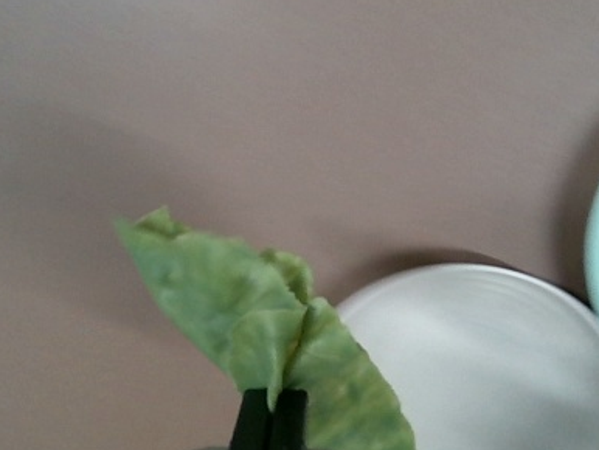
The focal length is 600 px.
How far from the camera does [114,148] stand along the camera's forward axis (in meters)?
0.364

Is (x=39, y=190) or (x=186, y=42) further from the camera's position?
(x=39, y=190)

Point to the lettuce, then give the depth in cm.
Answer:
[266,339], 15.3 cm

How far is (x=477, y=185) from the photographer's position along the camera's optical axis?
1.121 ft

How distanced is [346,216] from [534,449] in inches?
7.15

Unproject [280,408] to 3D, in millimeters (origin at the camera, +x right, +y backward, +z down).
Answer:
(-5, -151, 46)

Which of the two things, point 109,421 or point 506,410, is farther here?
point 109,421

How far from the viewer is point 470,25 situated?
12.73 inches

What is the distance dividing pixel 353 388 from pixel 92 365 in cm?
28.5

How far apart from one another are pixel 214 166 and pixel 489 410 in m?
0.221

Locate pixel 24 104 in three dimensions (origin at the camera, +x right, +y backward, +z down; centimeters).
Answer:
(-16.6, -36.4, -7.3)

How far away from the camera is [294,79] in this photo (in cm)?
34.2

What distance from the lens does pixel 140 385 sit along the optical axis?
398 millimetres

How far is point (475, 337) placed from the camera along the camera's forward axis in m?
0.355

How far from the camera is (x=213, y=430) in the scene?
1.309 feet

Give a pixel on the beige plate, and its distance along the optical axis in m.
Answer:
[494,388], 0.359 m

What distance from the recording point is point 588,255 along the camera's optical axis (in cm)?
31.3

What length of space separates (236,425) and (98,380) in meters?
0.288

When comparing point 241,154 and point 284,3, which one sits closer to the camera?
point 284,3
